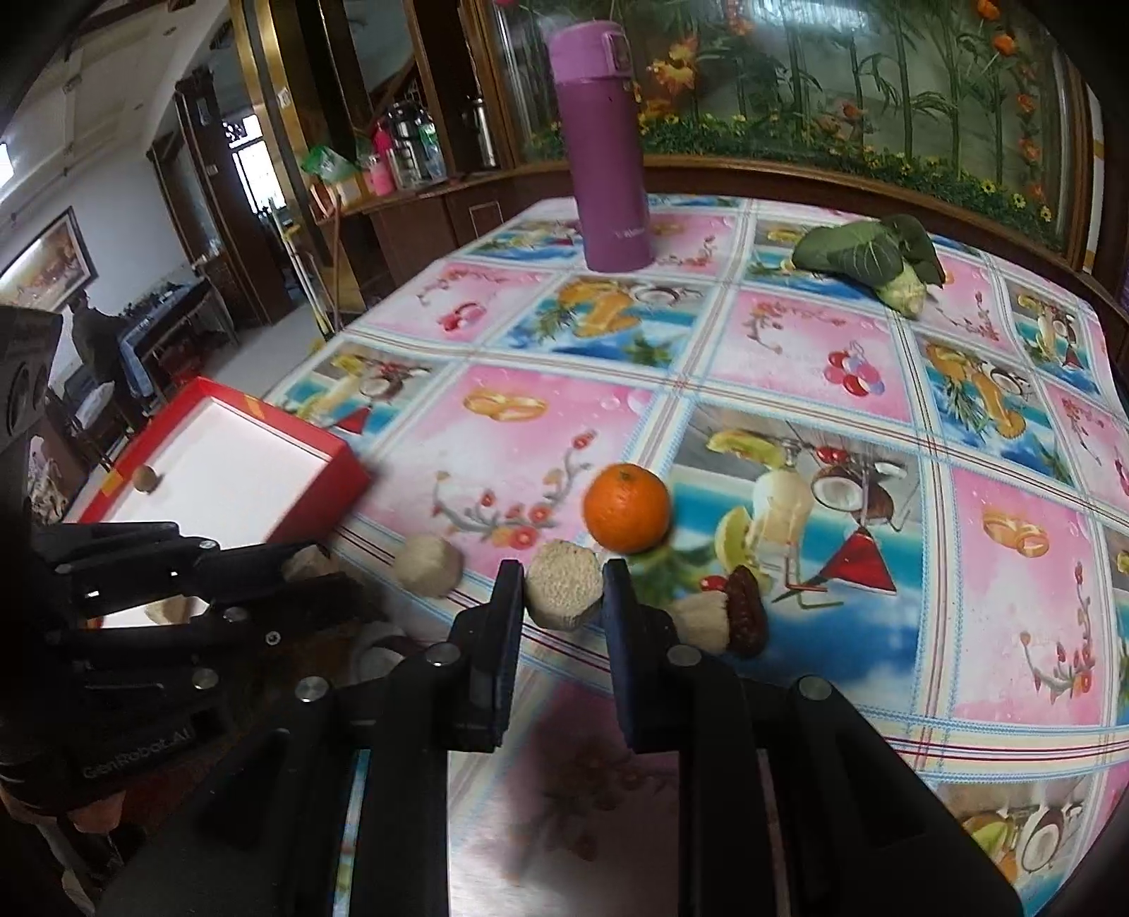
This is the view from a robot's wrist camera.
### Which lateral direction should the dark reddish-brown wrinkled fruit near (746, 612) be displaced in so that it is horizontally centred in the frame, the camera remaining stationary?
left

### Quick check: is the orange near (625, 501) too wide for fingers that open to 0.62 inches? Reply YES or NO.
YES.

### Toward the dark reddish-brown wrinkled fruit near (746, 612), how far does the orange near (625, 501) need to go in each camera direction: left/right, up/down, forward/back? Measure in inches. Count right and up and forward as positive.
(+1.6, -1.5, -0.7)

